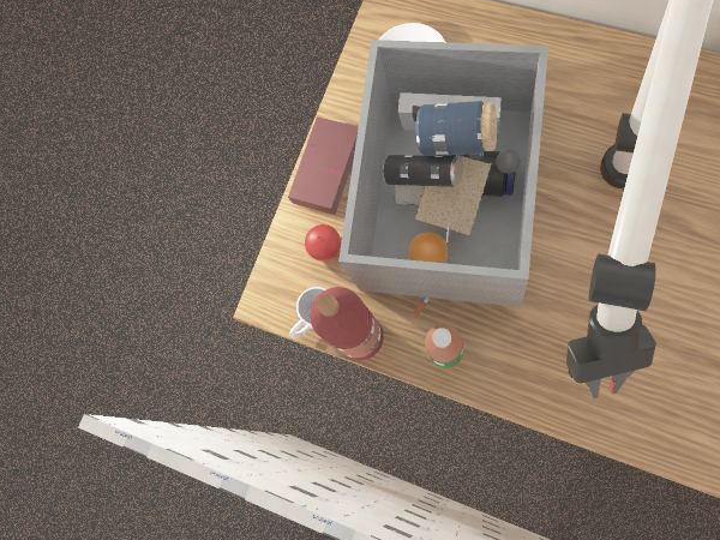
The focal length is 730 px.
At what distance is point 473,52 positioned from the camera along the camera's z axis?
1.230m

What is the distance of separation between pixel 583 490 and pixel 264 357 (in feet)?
3.249

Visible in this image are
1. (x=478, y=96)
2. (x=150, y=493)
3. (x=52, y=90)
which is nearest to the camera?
(x=478, y=96)

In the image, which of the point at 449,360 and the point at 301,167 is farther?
the point at 301,167

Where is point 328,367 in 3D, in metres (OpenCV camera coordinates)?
(-0.095, 0.294, 2.177)

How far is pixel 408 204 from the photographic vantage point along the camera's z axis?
1373 mm

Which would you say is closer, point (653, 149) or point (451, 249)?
point (653, 149)

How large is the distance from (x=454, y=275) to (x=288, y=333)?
1.255ft

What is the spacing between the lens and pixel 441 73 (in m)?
1.316

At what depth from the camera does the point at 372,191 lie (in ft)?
4.393

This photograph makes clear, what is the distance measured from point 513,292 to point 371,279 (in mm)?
243

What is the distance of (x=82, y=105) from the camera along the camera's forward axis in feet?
8.343

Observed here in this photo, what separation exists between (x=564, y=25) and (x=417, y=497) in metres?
1.088

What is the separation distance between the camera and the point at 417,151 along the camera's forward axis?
1430mm

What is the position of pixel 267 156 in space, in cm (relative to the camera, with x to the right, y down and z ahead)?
(-30.5, -37.2, 238.0)

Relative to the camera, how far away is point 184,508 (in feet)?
7.030

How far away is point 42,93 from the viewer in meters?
2.582
